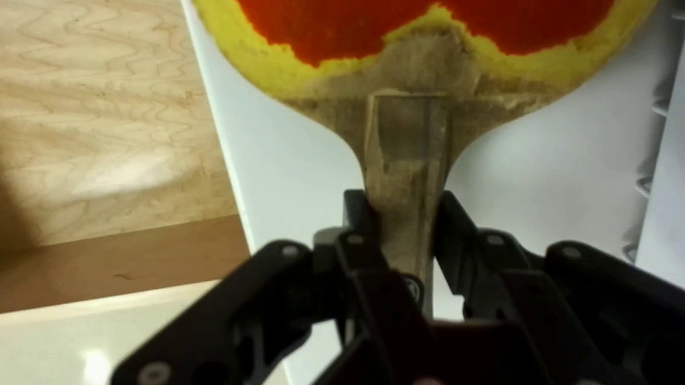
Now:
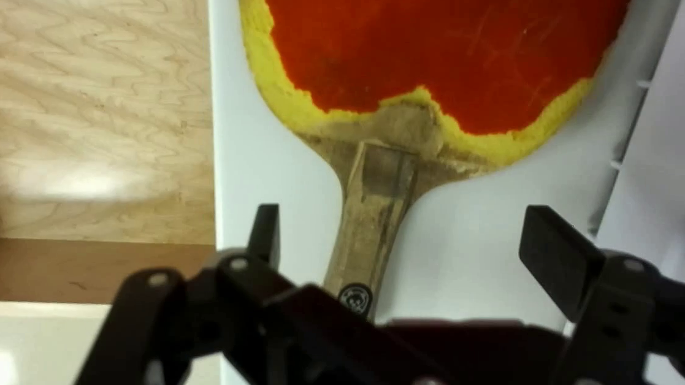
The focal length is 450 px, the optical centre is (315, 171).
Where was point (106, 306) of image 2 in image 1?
[153, 291]
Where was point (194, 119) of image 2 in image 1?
[198, 88]
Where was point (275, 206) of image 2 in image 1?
moved
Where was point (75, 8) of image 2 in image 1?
out of view
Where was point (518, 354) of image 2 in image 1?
on the gripper
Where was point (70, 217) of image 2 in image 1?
[102, 213]
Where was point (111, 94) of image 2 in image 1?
[109, 79]
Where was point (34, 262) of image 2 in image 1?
[78, 262]
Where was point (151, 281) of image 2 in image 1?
on the gripper
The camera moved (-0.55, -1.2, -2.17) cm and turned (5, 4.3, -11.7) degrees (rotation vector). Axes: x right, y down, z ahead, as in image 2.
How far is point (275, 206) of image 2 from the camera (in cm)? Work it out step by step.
In image 1: it moved, so can't triangulate
Depth by eye ≈ 15.1 cm
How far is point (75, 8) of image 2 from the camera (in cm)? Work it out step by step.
In image 1: out of view, so can't triangulate
Depth by eye ≈ 33.4 cm
